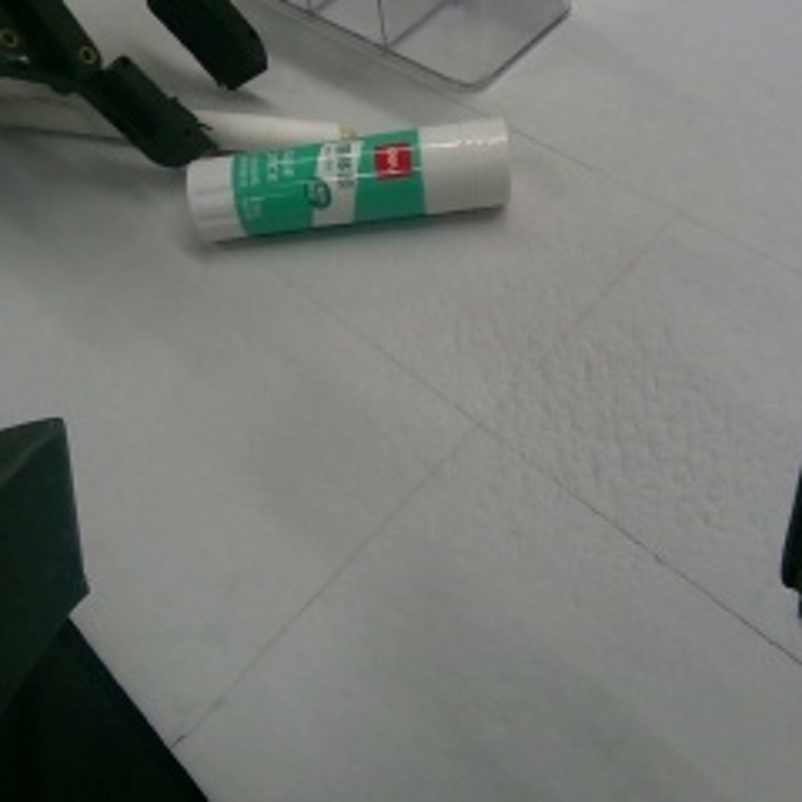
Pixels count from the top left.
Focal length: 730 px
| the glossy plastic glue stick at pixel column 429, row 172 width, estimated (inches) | 1 |
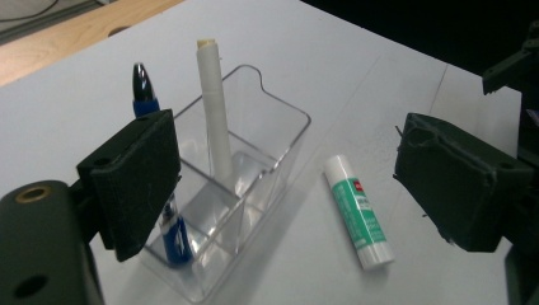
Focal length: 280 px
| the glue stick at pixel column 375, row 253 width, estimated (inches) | 1 |
